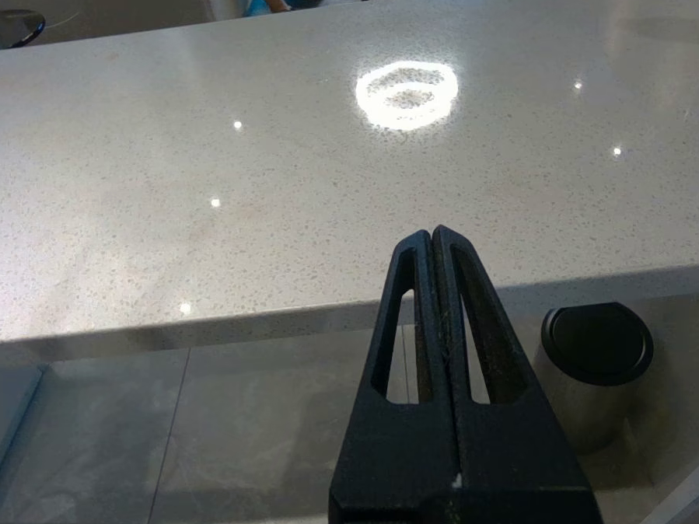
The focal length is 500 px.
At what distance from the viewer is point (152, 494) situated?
1135 millimetres

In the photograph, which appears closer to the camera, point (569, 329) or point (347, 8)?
point (347, 8)

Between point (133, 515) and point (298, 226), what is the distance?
0.975 m

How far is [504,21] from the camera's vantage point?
26.28 inches

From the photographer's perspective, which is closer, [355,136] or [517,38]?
[355,136]

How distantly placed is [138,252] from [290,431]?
0.819 metres

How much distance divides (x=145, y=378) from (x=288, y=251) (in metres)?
1.068

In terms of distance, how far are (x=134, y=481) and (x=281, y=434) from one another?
0.340 m

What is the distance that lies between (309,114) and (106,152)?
0.234 metres

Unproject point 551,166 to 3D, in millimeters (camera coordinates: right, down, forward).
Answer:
(191, -90, 456)

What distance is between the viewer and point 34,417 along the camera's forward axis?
51.73 inches

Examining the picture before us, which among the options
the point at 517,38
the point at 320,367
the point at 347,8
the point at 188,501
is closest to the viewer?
the point at 517,38

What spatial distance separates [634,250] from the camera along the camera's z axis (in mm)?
376

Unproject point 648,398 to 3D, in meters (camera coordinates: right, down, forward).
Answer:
(0.610, 0.280, 0.958)

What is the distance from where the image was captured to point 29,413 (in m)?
1.323

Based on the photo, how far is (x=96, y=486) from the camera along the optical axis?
1168mm

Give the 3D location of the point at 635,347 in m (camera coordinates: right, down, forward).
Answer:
(0.529, 0.160, 0.871)

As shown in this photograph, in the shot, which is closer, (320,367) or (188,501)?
(188,501)

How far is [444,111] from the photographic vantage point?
1.779 ft

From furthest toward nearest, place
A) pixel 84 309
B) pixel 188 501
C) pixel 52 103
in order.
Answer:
1. pixel 188 501
2. pixel 52 103
3. pixel 84 309

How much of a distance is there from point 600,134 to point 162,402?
1185mm

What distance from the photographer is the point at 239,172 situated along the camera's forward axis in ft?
1.720

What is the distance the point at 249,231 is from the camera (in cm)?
46.2
